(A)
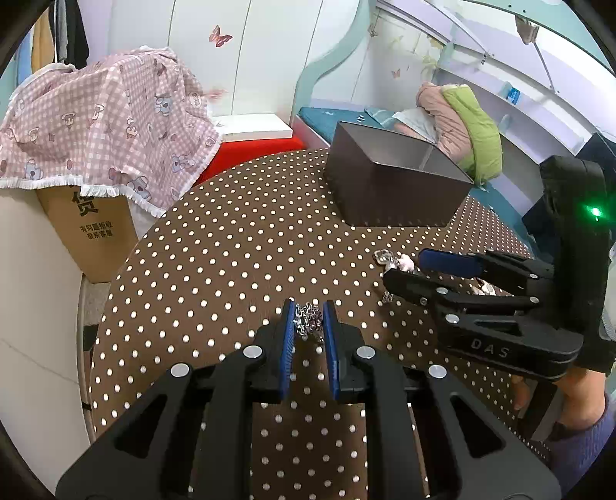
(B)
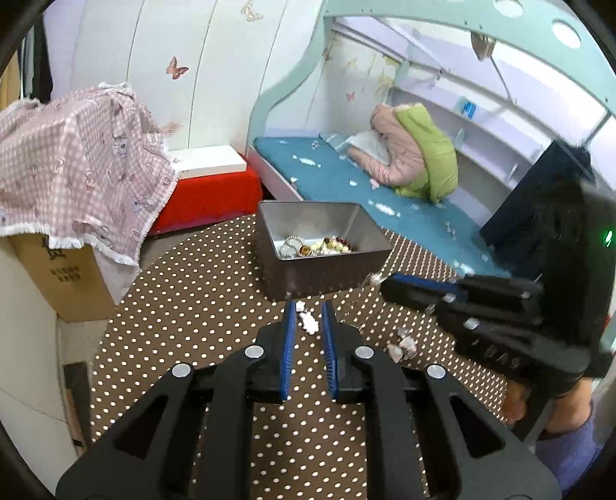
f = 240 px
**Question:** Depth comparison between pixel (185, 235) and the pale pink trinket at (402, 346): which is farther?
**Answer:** pixel (185, 235)

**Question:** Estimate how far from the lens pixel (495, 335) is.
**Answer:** approximately 7.8 centimeters

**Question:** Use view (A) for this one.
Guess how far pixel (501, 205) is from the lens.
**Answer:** approximately 110.7 centimeters

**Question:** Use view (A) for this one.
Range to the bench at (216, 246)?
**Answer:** approximately 17.2 centimeters

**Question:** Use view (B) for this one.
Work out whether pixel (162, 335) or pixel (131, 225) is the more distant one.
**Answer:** pixel (131, 225)

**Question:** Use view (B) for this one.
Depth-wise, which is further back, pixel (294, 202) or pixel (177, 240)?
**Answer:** pixel (177, 240)

